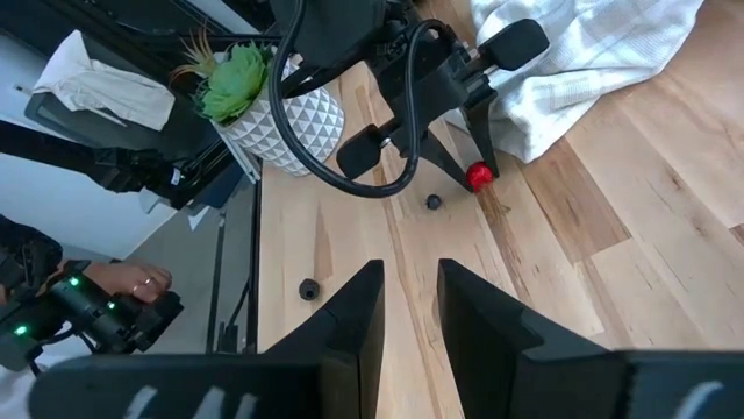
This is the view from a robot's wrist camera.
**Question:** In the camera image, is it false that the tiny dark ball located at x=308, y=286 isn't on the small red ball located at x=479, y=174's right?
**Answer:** No

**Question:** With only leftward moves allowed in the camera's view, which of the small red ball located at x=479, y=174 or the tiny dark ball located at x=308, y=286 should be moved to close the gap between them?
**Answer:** The small red ball

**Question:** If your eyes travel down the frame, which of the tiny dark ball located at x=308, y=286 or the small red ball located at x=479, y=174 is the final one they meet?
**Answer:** The tiny dark ball

